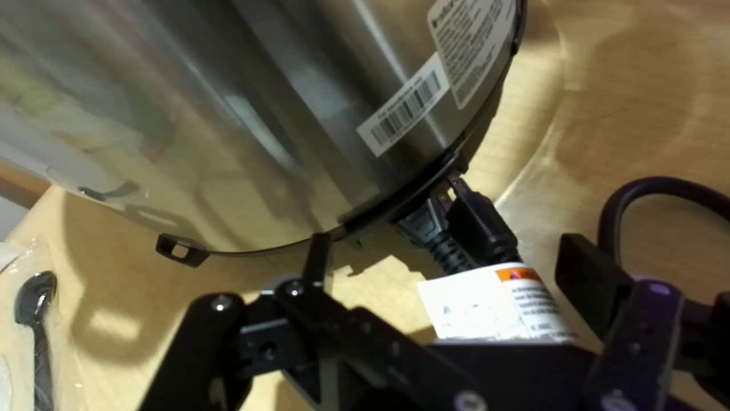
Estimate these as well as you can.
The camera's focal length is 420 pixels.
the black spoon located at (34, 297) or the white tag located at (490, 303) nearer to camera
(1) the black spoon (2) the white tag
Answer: (2) the white tag
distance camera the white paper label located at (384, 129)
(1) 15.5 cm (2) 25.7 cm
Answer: (1) 15.5 cm
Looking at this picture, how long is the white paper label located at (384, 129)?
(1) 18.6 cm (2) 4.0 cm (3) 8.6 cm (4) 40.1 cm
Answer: (2) 4.0 cm
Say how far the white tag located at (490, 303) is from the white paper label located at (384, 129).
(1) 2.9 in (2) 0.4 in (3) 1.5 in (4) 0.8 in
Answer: (1) 2.9 in
